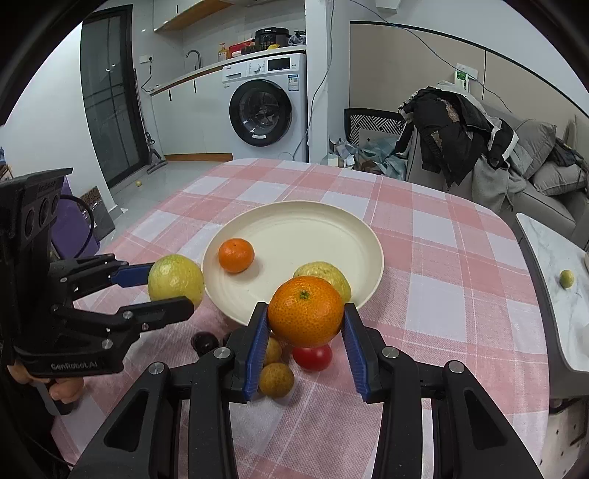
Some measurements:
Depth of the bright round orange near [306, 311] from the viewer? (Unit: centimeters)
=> 10.2 centimeters
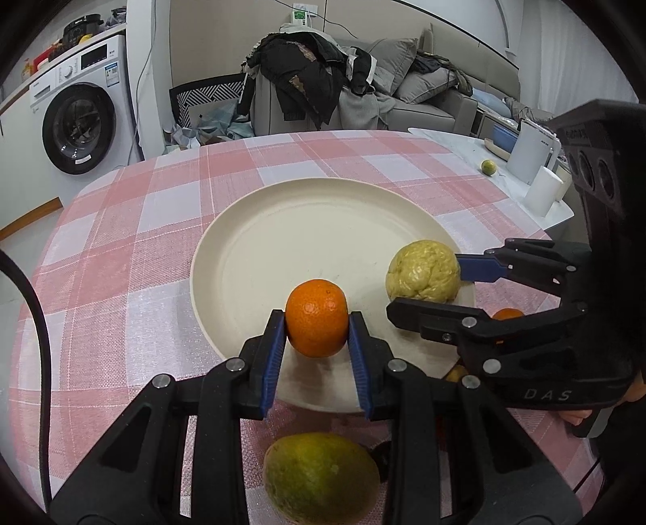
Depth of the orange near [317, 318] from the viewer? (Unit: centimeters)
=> 10.5 centimeters
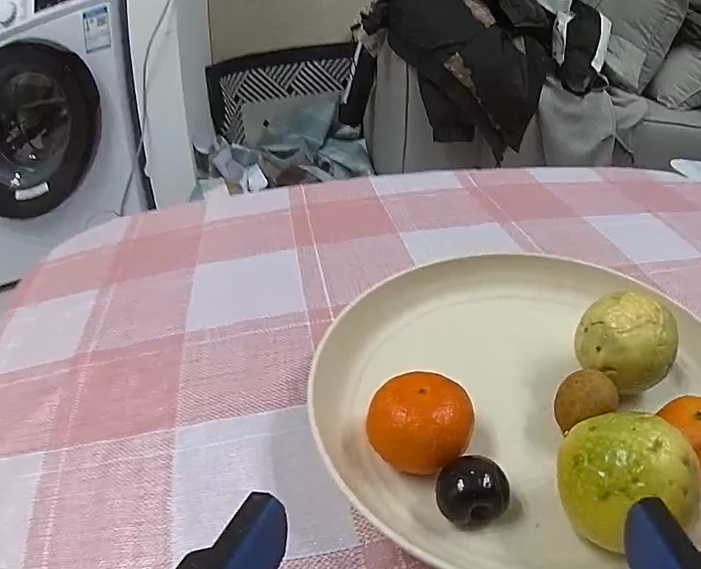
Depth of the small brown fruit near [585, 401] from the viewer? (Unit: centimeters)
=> 17.5 centimeters
